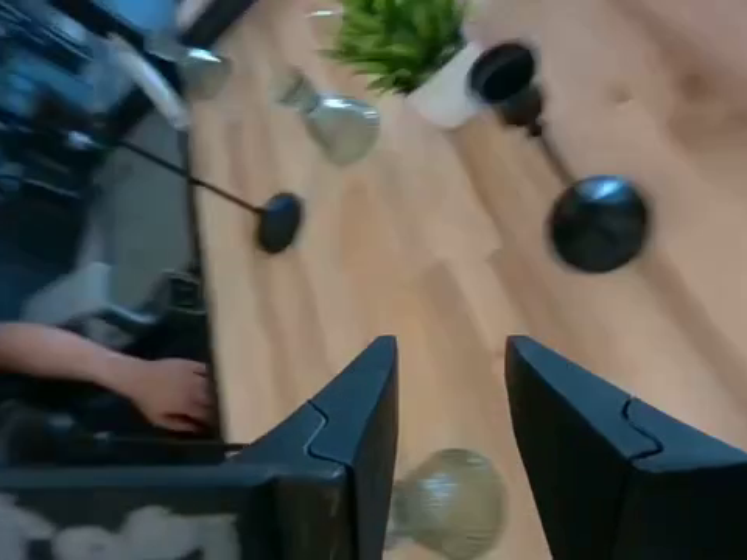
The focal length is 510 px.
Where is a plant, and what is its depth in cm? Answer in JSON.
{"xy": [397, 41], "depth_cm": 33.8}
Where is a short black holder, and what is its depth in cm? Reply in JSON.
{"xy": [598, 220], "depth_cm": 32.7}
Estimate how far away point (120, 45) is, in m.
0.699
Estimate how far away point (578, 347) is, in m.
0.318
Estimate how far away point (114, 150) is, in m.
0.846
